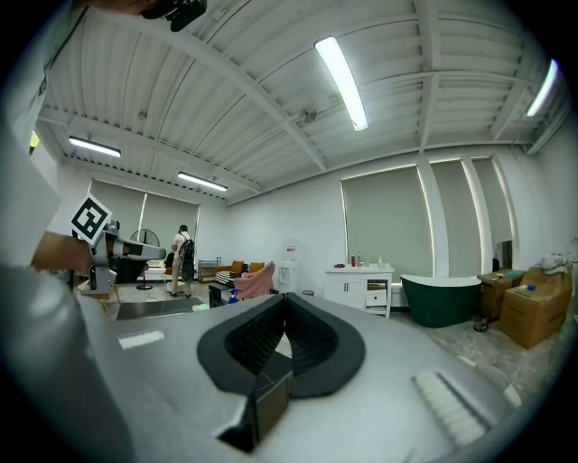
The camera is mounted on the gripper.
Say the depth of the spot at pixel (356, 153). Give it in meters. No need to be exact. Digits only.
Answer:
2.3
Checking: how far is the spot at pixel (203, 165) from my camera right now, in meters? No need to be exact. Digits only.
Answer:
2.5
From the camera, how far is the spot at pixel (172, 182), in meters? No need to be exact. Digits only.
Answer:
3.2
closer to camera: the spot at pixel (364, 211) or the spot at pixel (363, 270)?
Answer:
spot at pixel (363, 270)
